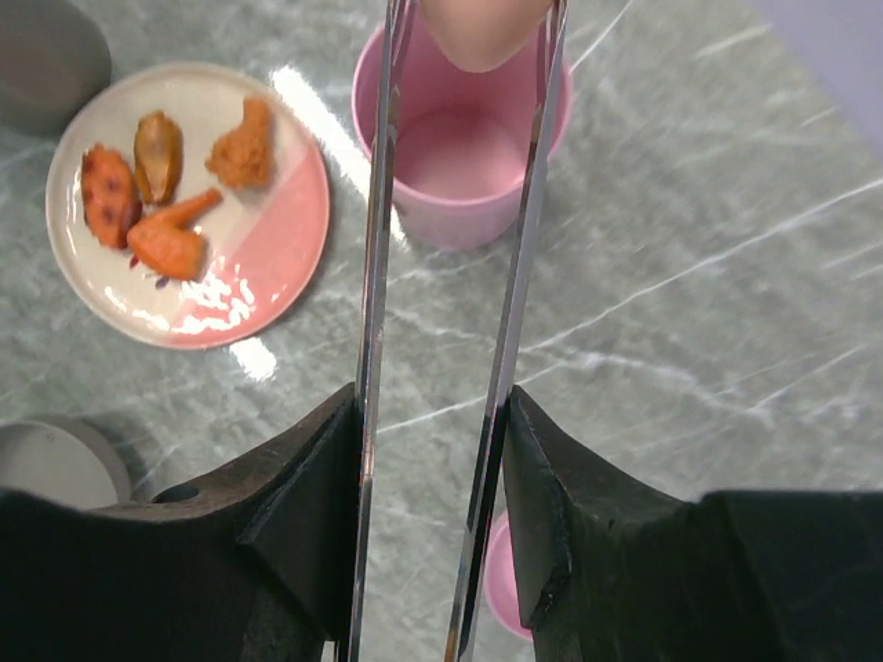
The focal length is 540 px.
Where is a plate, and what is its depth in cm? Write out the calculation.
Pixel: (265, 235)
Edge pixels: (100, 95), (275, 318)
Apparent size = √((275 - 100)² + (318 - 95)²) = 283 px
Actual size ≈ 20.8 cm
Distance = focal length × actual size / apparent size = 540 × 20.8 / 283 = 39.7 cm
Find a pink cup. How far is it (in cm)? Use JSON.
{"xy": [464, 123], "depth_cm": 40.8}
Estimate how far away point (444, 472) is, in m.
0.416
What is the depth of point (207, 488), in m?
0.078
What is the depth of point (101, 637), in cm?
4.1
